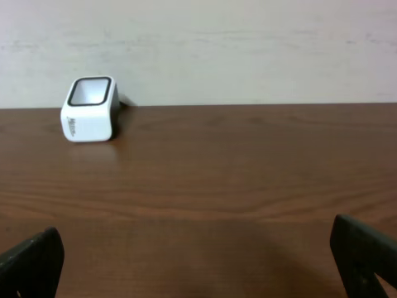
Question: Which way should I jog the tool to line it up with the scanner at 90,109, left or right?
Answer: left

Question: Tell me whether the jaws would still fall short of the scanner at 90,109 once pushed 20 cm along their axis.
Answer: yes

